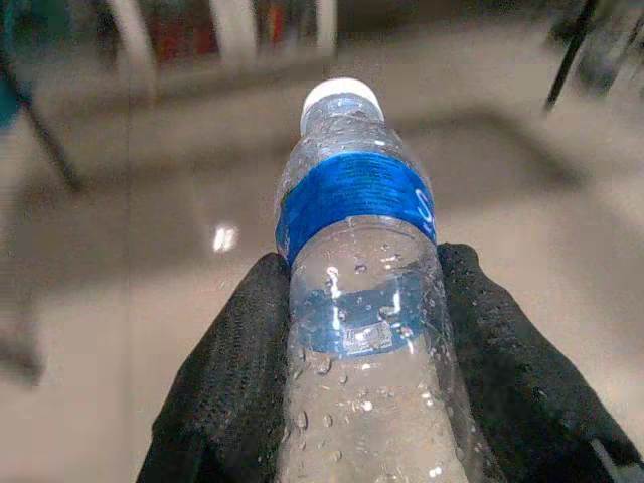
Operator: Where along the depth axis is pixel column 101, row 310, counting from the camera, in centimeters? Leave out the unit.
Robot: 93.3
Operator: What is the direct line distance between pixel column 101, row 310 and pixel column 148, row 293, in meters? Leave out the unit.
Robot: 0.107
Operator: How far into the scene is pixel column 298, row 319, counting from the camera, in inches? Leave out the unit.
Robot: 3.1
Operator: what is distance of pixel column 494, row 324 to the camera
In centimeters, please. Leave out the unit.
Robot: 6.6
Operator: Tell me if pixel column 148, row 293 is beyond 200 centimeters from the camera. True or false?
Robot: False.
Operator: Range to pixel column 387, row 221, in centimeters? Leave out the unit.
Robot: 8.4
